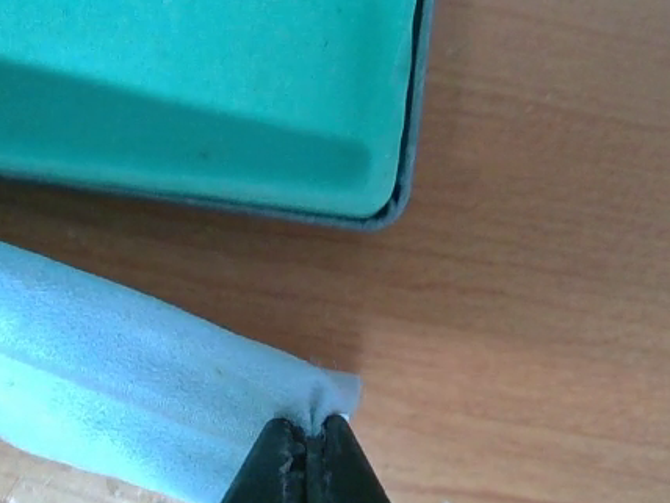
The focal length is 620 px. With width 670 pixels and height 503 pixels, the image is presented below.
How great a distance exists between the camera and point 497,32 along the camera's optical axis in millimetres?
136

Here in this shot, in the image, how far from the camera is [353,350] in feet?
0.467

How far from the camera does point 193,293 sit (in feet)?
0.466

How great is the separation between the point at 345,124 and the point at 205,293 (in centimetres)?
5.0

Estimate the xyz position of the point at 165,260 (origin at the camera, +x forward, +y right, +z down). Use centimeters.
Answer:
(14.2, -4.0, 0.2)

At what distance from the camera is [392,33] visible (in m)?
0.132

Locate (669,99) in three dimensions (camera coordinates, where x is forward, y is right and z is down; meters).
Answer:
(0.136, 0.073, -0.033)

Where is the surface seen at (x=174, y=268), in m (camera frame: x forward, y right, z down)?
(0.142, -0.038, 0.004)

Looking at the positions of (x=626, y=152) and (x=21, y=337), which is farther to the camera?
(x=626, y=152)

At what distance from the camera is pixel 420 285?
0.462ft

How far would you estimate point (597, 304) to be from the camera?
14.0 centimetres

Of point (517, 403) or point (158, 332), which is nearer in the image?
point (158, 332)

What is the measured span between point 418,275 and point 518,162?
0.033 meters

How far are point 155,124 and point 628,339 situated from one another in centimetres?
11.7

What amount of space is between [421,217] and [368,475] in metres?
0.076

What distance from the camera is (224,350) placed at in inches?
4.40

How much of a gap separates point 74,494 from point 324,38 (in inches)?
4.86

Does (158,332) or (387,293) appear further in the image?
(387,293)

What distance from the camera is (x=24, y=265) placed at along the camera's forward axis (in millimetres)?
116

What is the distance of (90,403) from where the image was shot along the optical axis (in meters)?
0.115
